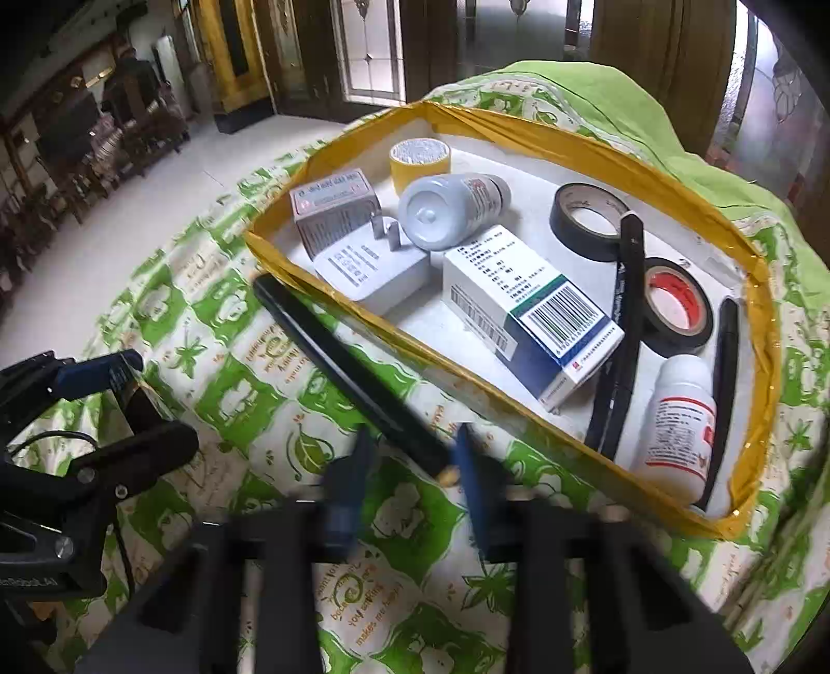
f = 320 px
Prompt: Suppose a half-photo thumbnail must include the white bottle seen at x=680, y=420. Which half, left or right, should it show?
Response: Right.

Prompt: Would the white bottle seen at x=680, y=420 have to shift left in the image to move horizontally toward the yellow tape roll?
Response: Yes.

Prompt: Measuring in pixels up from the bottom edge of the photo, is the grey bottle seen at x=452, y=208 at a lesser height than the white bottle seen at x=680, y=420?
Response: No.

